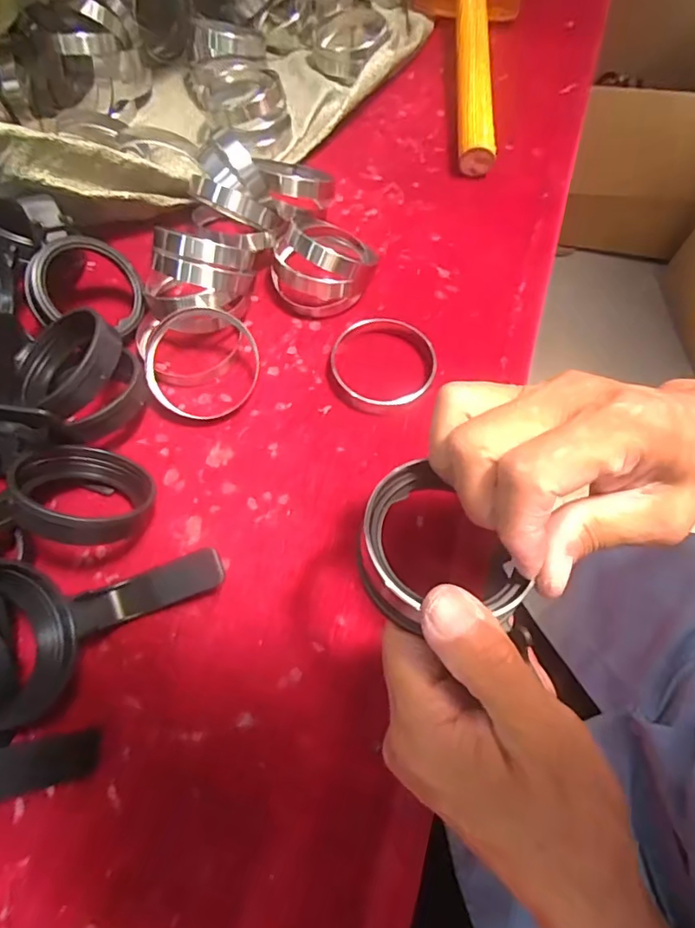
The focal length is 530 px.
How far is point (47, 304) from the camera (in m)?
0.343
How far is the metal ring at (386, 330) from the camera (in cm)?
36.6
